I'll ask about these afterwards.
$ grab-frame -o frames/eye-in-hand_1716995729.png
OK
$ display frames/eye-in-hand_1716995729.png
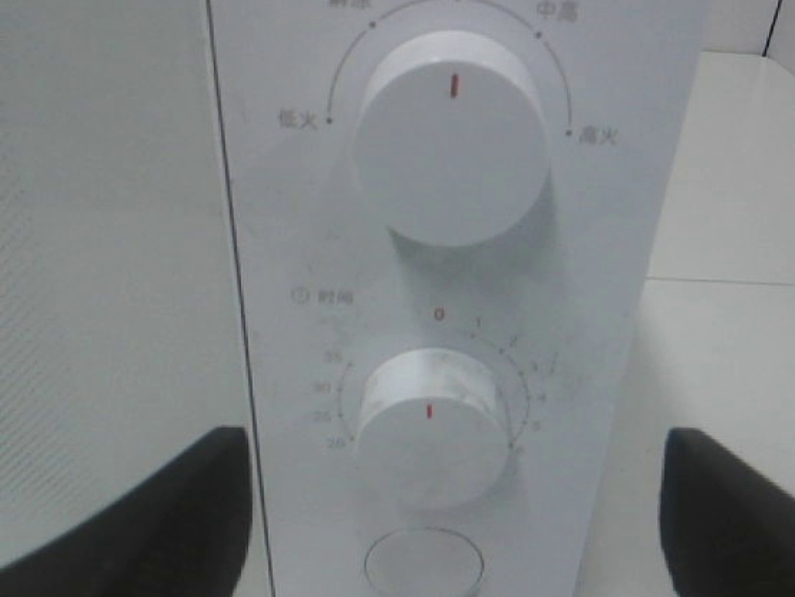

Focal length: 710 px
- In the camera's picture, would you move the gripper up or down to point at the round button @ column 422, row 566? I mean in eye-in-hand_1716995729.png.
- Down
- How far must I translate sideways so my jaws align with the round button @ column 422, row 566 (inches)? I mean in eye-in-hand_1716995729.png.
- Left: 0.4 inches
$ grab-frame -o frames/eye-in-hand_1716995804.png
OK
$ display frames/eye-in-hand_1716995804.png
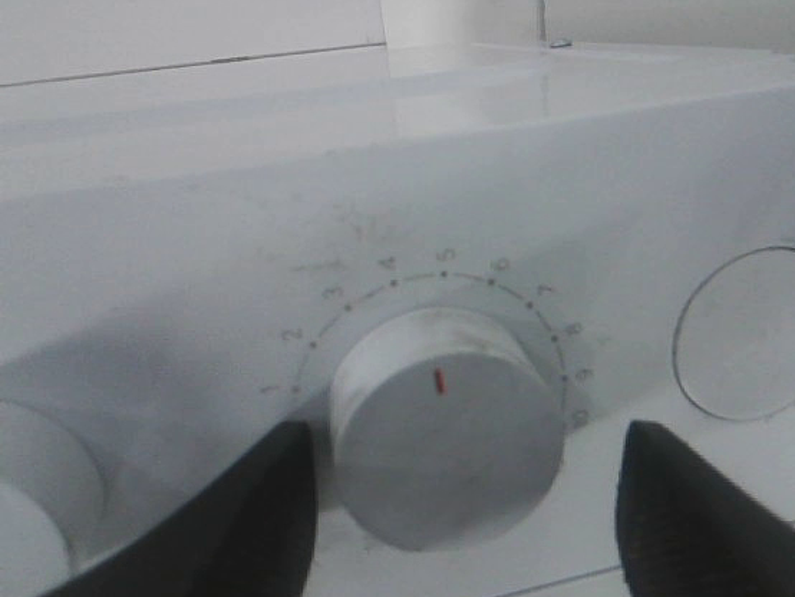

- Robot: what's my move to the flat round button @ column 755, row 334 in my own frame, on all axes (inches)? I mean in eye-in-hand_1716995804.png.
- Right: 2.2 inches, then up: 0.6 inches, then forward: 0.8 inches
